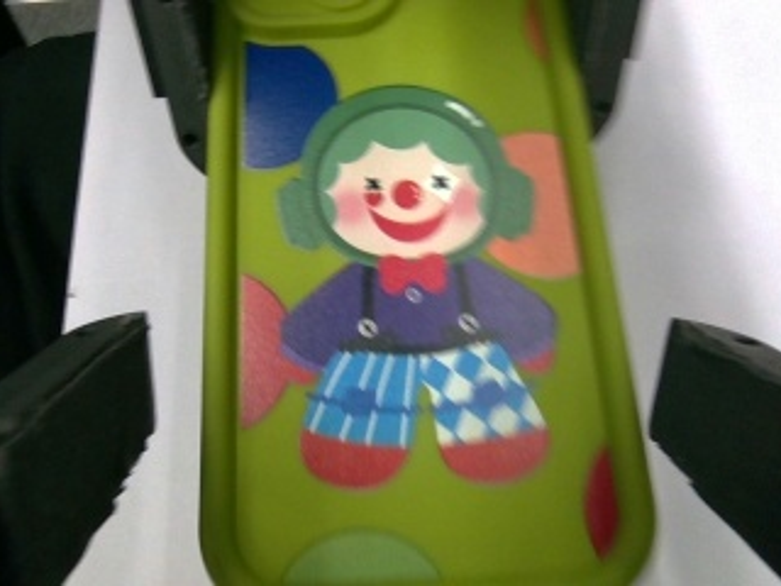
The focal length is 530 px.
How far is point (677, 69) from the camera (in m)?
0.209
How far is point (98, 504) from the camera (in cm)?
7.0
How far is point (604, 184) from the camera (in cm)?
19.4
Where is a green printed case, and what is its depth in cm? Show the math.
Position in the image: (423, 457)
Opposite edges: (207, 290), (612, 293)
Apparent span = √((612 - 207)² + (293 - 290)²) = 405 px
Actual span ≈ 7.2 cm
Depth = focal length × actual span / apparent span = 530 × 7.2 / 405 = 9.4 cm
